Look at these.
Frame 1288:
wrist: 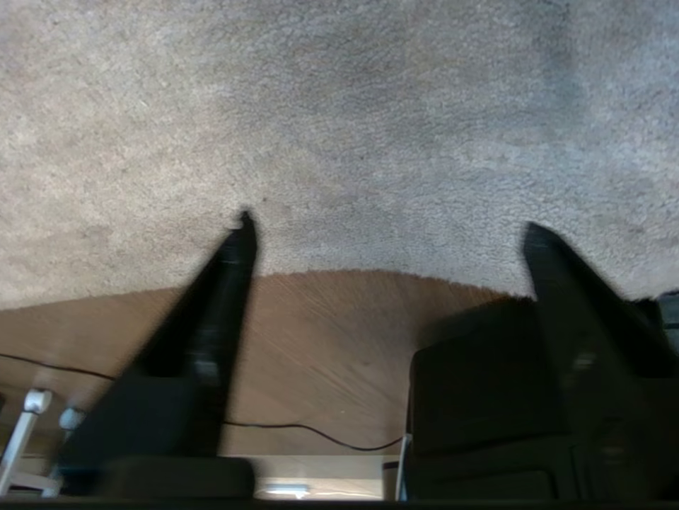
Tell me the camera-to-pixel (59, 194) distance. About 389 mm.
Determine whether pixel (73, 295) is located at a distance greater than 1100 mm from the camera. No.
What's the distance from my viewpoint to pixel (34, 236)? About 450 mm.
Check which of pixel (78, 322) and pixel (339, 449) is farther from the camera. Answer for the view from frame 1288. Pixel (339, 449).
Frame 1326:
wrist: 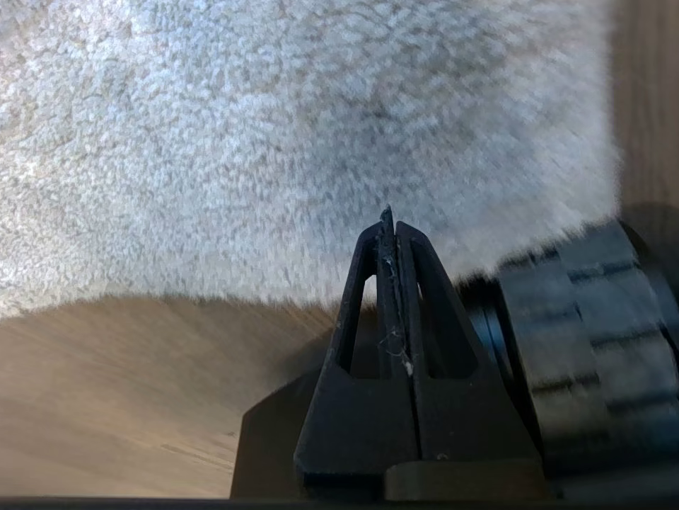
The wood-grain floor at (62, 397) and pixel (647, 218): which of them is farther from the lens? The wood-grain floor at (62, 397).
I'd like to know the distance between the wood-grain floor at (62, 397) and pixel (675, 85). About 529 mm.
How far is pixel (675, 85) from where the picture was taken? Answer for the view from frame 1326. About 215 mm.
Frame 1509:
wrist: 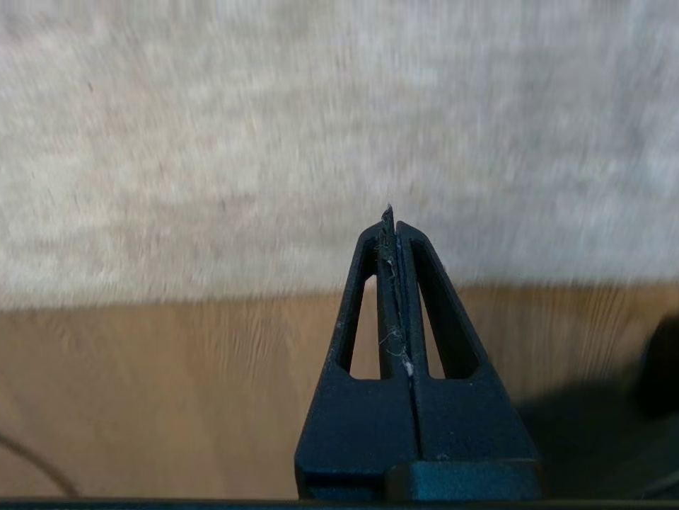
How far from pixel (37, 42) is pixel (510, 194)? About 466 mm.
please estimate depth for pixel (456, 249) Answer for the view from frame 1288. About 404 mm.
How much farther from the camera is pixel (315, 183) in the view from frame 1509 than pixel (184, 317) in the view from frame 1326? 118 mm.
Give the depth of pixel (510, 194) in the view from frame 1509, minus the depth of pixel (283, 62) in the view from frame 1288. 180 mm.
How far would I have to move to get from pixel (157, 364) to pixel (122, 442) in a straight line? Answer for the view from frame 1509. About 164 mm.
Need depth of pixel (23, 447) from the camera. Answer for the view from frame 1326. About 553 mm.
